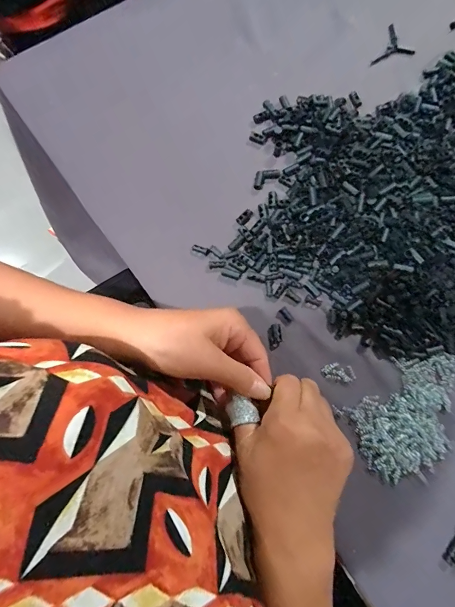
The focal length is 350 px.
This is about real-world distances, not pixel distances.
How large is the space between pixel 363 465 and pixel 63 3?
2.646 feet

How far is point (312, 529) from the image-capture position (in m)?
0.246

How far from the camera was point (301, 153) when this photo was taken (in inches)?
15.56

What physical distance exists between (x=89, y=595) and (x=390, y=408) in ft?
0.932

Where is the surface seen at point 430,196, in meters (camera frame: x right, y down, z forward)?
(0.215, -0.114, 0.371)

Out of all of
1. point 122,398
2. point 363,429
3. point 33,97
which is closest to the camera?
point 122,398

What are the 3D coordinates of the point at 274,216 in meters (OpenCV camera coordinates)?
(0.051, -0.094, 0.378)

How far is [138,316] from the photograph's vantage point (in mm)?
276

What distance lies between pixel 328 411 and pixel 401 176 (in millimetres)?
262

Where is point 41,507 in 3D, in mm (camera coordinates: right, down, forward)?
(-89, 98, 168)

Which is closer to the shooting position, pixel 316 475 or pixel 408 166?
pixel 316 475

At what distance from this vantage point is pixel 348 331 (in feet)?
1.151

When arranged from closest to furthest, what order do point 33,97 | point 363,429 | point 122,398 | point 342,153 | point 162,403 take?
1. point 122,398
2. point 162,403
3. point 363,429
4. point 342,153
5. point 33,97

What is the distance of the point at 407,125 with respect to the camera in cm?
39.5

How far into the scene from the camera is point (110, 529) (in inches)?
7.09

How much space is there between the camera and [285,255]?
0.363 meters

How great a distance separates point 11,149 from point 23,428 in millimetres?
1212

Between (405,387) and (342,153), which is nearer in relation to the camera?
(405,387)

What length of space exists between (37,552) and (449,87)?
0.575 m

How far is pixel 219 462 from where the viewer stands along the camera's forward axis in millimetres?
271

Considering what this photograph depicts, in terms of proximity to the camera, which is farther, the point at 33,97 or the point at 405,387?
the point at 33,97

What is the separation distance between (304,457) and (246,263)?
192 mm

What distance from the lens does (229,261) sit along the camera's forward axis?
36.3 cm
